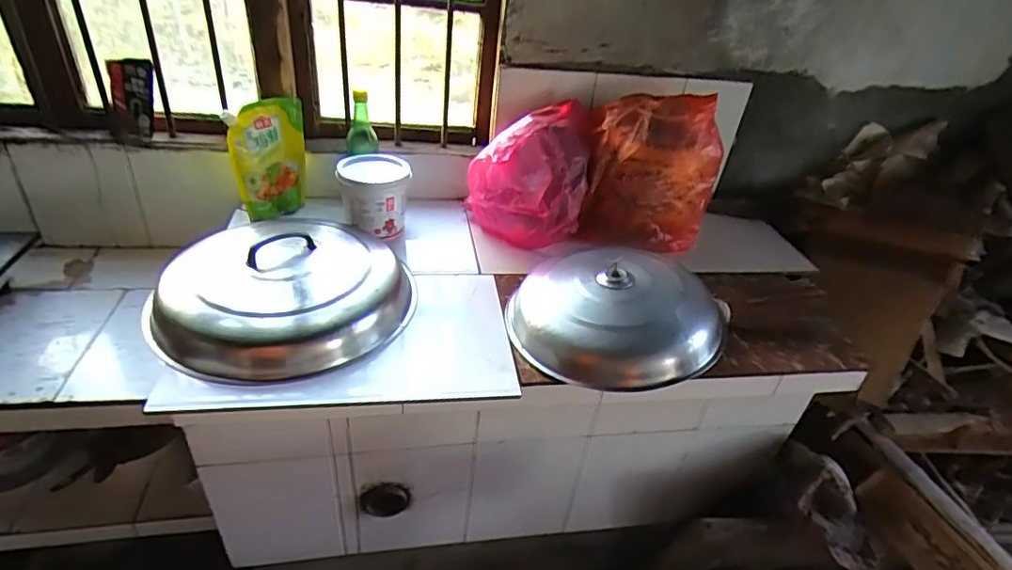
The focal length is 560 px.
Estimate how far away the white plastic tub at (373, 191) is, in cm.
109.7
